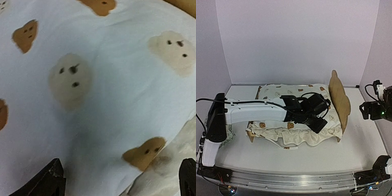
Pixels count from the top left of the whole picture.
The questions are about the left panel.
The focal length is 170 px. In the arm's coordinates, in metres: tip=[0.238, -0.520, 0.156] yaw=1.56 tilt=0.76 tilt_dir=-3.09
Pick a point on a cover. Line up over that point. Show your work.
Cover: pixel (93, 78)
Where the gripper would land: (125, 165)
Gap right in the picture ≈ -0.021 m
Gap up in the picture ≈ 0.058 m
Picture right, in the arm's axes = (cos(yaw), sin(yaw)) = (cos(1.56), sin(1.56)) = (0.011, 1.000)
Picture up, in the arm's axes = (-sin(yaw), cos(yaw)) = (-1.000, 0.011)
Move = gap right × picture right + gap up × picture up = -0.021 × (0.011, 1.000) + 0.058 × (-1.000, 0.011) = (-0.058, -0.020) m
Target = tip + move = (0.238, -0.520) + (-0.058, -0.020) = (0.180, -0.540) m
Length of the move = √((-0.058)² + (-0.020)²) = 0.061 m
Lined up before the move (within 0.02 m)? 0.061 ≥ 0.02, so no
